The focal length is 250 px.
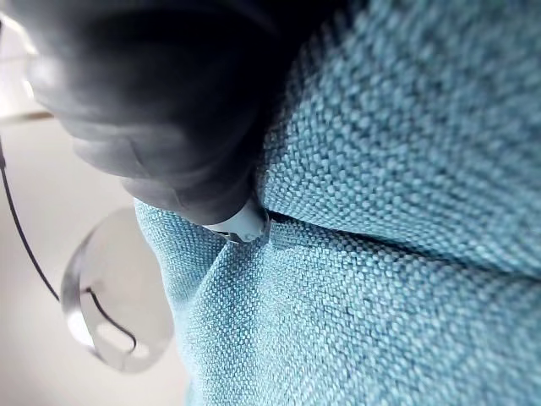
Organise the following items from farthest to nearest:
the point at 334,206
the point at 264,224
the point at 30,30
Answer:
the point at 264,224, the point at 334,206, the point at 30,30

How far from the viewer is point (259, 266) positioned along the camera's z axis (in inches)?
3.71

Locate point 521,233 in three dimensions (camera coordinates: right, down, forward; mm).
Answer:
(53, 4, 51)

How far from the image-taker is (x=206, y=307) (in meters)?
0.103

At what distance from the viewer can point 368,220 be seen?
0.063 meters

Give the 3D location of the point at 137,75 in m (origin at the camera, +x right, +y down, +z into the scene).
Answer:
(-0.022, -0.024, 0.044)

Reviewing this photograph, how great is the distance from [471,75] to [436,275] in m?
0.043

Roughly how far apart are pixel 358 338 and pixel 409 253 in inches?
1.04

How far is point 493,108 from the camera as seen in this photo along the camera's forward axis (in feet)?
0.149

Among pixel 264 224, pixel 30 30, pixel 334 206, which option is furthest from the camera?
pixel 264 224

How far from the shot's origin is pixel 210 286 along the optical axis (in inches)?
4.03

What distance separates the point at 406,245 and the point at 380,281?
0.011 metres

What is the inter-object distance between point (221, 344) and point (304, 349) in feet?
0.125

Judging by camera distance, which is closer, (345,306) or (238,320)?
(345,306)

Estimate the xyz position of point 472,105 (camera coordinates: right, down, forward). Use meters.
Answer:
(0.038, -0.020, 0.046)

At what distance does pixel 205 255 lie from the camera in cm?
10.6

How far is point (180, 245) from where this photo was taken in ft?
0.338

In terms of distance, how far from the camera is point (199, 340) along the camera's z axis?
0.342 ft

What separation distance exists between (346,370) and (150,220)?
8.4cm

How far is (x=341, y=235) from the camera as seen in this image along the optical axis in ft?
0.238

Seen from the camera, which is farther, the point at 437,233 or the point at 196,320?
the point at 196,320

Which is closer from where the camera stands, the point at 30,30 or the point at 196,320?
the point at 30,30

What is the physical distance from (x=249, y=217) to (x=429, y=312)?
5.4 cm
